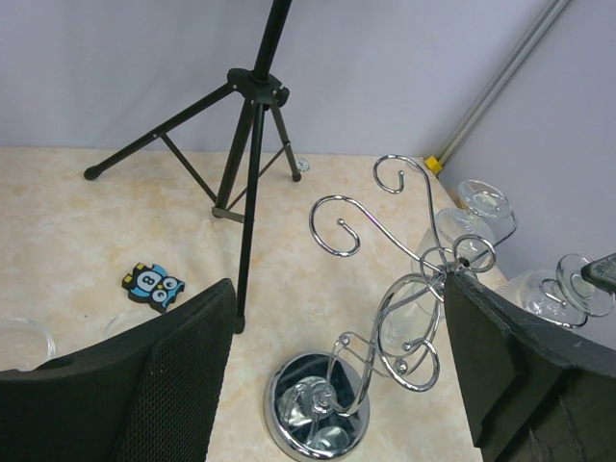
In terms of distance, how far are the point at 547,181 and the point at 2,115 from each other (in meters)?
0.97

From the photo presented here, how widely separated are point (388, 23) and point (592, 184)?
49.9 cm

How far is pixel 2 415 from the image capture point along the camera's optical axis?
0.170 ft

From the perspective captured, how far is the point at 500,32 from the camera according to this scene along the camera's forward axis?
81.1cm

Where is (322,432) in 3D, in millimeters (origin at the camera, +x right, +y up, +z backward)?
(20, -255, -525)

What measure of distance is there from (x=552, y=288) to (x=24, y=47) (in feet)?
2.23

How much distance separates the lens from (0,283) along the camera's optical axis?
53.3cm

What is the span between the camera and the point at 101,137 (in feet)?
2.31

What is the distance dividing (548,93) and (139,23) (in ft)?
2.52

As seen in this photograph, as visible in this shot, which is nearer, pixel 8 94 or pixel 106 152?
pixel 8 94

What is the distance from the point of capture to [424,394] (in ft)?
2.06

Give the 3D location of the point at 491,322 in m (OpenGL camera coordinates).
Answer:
(0.046, -0.023, -0.099)

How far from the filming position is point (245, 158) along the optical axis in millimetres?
825

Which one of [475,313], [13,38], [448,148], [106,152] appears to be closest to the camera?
[475,313]

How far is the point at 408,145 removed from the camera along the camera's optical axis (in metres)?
1.01

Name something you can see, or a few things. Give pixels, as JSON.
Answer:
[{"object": "rack", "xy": [412, 289]}]

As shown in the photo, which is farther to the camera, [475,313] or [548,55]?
[548,55]

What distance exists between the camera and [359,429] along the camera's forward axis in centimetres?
54.3
